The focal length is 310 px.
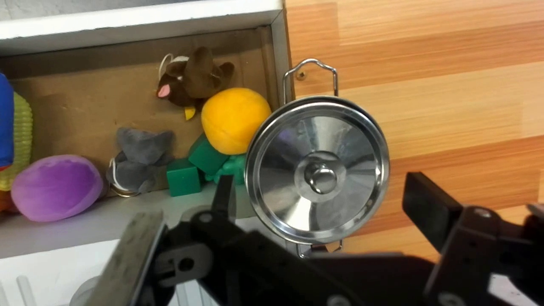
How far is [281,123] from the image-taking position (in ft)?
0.669

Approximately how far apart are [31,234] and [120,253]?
9.68 inches

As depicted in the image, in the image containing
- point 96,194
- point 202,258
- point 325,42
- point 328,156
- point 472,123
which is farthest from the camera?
point 96,194

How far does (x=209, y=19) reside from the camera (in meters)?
0.239

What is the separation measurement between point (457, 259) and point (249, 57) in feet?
0.903

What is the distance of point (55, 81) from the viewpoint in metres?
0.304

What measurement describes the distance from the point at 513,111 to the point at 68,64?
405 millimetres

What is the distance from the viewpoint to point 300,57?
0.234 metres

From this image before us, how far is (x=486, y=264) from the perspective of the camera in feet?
0.275

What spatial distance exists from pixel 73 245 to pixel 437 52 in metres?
0.324

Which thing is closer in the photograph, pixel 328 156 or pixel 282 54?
pixel 328 156

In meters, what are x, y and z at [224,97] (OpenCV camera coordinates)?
(-0.044, -0.052, 0.284)

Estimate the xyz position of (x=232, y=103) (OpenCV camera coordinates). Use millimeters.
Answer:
(-36, -45, 280)

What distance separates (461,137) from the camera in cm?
26.3

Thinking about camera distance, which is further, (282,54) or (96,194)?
(96,194)

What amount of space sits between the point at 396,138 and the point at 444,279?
0.197m

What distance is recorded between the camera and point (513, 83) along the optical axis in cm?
25.6

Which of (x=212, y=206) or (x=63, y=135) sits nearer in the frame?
(x=212, y=206)

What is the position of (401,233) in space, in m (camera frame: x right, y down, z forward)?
(0.114, 0.071, 0.275)

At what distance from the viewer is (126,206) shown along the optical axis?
1.033 ft

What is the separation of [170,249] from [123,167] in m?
0.227

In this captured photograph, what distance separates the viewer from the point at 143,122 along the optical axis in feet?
1.062

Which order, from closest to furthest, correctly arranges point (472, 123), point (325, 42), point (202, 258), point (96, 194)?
point (202, 258) → point (325, 42) → point (472, 123) → point (96, 194)
